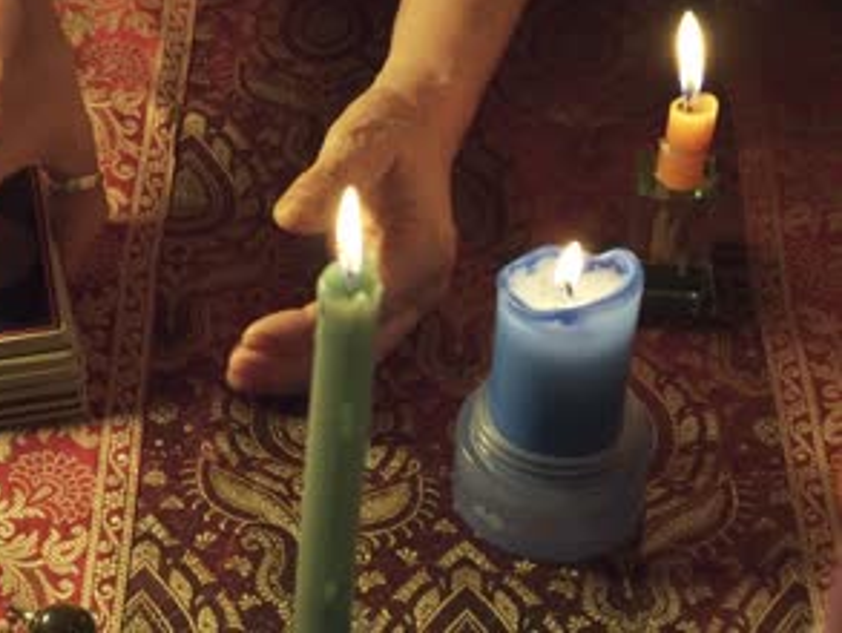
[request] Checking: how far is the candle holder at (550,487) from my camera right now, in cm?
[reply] ~125.8 cm.
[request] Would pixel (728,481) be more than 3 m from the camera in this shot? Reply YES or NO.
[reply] NO.
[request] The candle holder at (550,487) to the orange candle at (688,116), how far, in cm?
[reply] ~18.2 cm.
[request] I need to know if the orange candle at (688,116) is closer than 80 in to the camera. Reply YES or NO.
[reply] YES.
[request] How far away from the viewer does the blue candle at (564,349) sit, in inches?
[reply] ~47.6 in.
